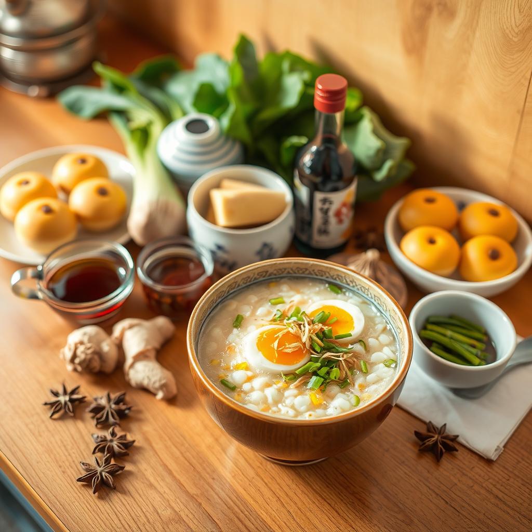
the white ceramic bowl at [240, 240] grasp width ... 3.8 inches
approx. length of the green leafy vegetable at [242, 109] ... 12.9 inches
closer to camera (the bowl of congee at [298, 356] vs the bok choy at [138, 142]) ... The bowl of congee
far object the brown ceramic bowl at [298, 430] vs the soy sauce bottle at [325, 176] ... The soy sauce bottle
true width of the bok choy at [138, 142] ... 2.5 inches
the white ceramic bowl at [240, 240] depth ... 30.2 inches
